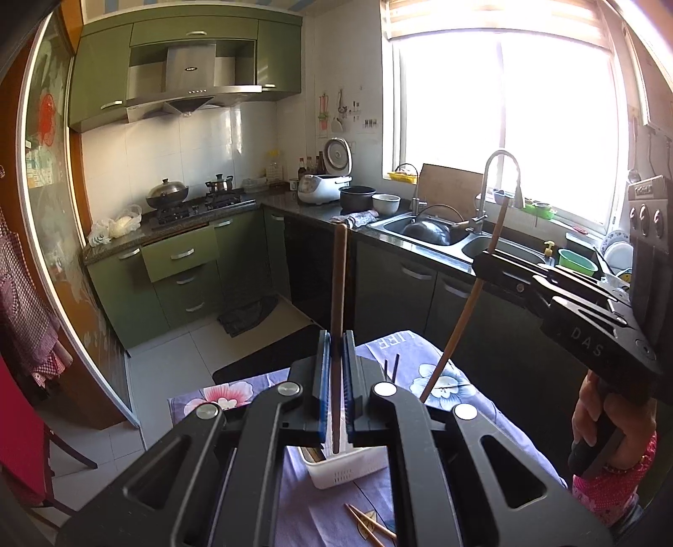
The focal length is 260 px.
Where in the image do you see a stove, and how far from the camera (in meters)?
[197, 206], 1.623 meters

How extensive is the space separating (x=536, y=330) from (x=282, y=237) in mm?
1458

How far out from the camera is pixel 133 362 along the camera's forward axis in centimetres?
133.1

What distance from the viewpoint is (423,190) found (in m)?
1.325

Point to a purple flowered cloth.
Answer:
[444,381]

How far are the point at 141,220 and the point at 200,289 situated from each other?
721 mm

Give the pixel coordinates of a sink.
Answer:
[397,225]

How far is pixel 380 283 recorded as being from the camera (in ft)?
3.598

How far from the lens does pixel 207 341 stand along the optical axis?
62.84 inches

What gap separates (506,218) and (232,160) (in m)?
2.049

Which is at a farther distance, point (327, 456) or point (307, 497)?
point (307, 497)

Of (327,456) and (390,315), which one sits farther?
(390,315)

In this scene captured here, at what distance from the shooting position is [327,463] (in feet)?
0.758

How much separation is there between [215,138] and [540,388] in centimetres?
254.1

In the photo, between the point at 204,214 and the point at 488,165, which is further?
the point at 204,214

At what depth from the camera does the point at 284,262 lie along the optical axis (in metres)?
1.713

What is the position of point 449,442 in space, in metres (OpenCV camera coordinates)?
(0.034, 0.050, 0.060)

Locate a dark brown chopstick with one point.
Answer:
(338, 285)

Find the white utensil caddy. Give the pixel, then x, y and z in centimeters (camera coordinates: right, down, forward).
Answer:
[347,469], at (1.7, 25.3, 26.9)

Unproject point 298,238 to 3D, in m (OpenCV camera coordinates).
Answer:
(-0.204, -0.211, 1.468)

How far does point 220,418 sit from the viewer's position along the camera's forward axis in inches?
2.49

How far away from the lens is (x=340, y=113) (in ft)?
5.225
